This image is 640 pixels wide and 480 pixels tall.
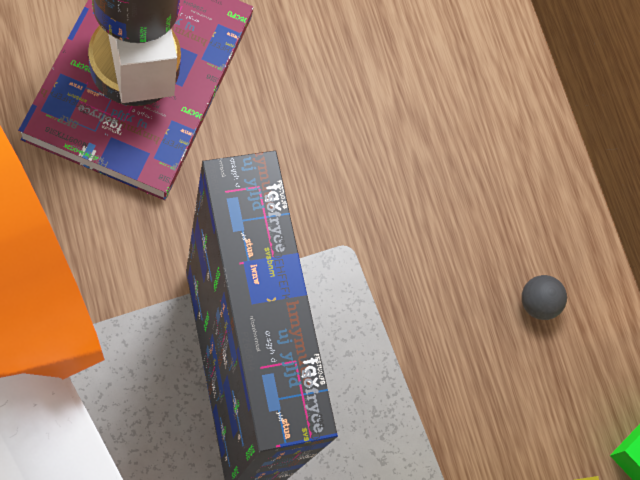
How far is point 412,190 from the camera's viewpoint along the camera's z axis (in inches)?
43.21

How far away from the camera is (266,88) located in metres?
1.107

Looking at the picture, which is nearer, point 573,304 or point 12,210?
point 12,210

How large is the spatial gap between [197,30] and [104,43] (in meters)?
0.101

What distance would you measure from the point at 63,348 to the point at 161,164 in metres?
0.684

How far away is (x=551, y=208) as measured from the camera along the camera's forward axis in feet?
3.658

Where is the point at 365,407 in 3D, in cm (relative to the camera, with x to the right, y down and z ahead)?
(4.2, 15.3, 102.2)

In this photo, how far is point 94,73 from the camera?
40.50 inches

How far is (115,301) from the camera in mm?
1018

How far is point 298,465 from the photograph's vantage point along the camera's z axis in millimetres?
872

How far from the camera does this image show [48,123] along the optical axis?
1036 mm

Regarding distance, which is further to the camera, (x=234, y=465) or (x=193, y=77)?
(x=193, y=77)

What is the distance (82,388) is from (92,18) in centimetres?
35.6

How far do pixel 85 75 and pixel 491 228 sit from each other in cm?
41.9

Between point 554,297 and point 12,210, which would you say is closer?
point 12,210

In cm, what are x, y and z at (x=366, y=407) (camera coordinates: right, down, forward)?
(4.3, 15.3, 102.3)

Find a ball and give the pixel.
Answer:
(544, 297)

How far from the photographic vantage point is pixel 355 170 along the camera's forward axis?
109.5cm
